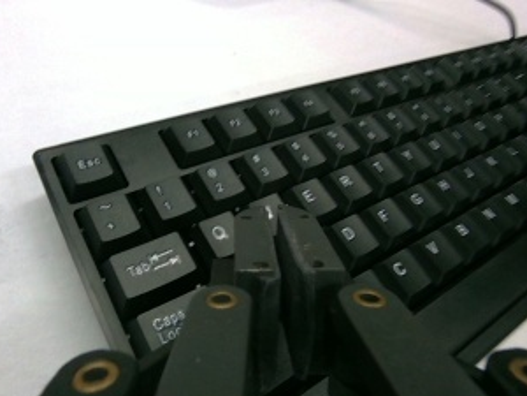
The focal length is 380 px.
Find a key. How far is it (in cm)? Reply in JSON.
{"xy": [148, 271], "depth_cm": 10.9}
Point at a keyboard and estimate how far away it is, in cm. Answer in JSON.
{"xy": [441, 154], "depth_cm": 16.9}
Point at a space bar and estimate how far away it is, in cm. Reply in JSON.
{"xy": [485, 294], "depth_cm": 13.5}
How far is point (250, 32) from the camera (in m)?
0.229
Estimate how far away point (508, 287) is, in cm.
13.9
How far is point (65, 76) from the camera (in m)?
0.174
